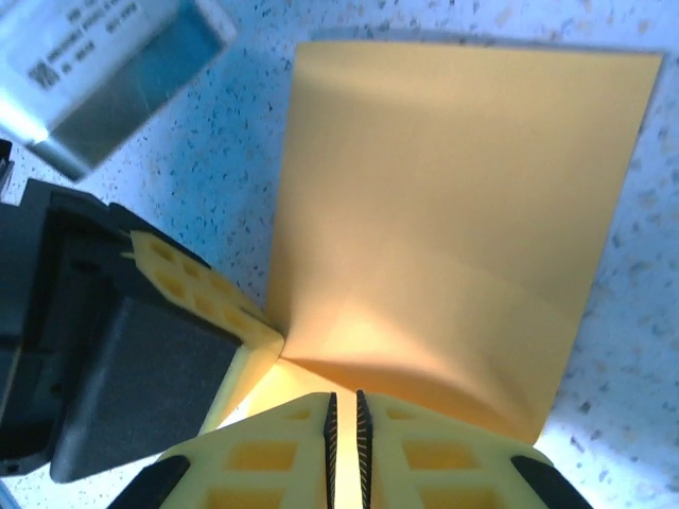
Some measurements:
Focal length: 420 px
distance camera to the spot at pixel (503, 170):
11.2 centimetres
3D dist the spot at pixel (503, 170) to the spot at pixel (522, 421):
6.9 centimetres
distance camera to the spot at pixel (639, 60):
9.6 centimetres
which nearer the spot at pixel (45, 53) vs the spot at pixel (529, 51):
The spot at pixel (45, 53)
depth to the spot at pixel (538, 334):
11.0 centimetres
